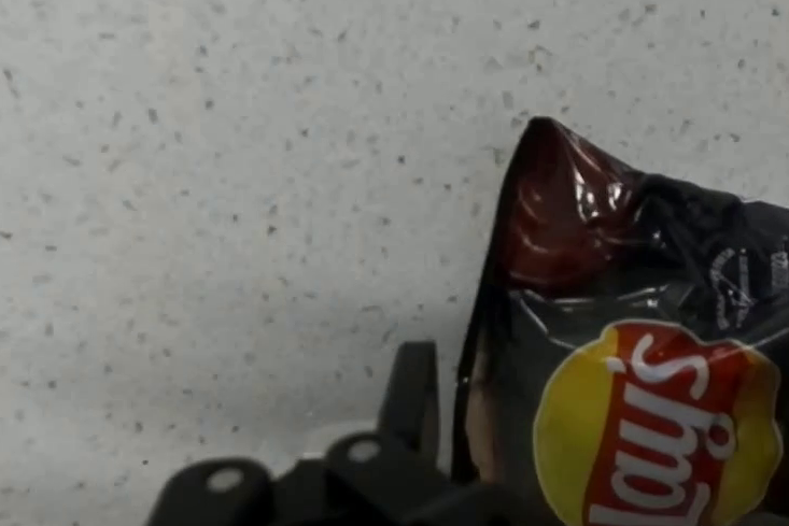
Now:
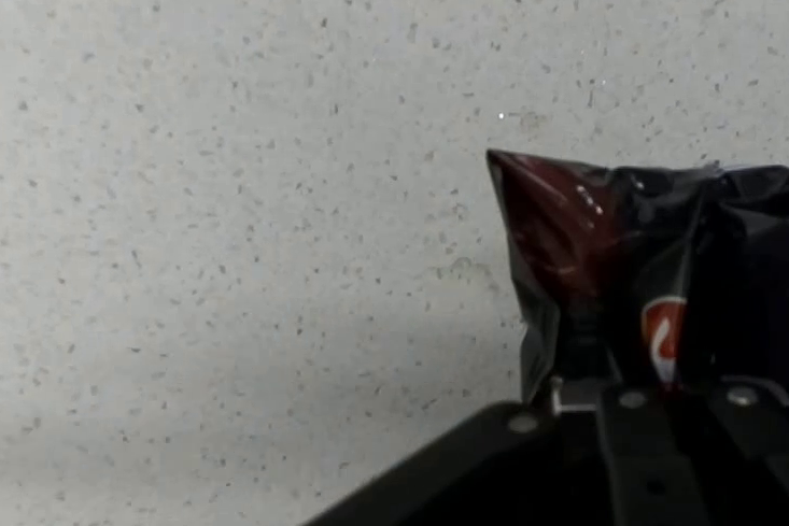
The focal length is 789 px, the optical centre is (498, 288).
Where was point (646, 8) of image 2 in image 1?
out of view
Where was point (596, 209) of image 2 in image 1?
moved
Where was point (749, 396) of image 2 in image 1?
on the gripper
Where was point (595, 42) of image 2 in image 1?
out of view
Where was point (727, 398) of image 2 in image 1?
on the gripper
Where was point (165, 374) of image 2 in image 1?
[67, 282]
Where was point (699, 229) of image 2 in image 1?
moved
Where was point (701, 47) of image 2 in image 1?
out of view
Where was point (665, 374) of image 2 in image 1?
on the gripper
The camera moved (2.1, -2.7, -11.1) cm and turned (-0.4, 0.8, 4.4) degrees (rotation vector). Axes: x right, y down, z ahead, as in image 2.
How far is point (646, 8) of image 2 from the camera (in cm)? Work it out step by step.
In image 1: out of view, so can't triangulate
Depth ≈ 28.7 cm
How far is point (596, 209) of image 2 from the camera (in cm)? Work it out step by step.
In image 1: it moved, so can't triangulate
Depth ≈ 16.4 cm
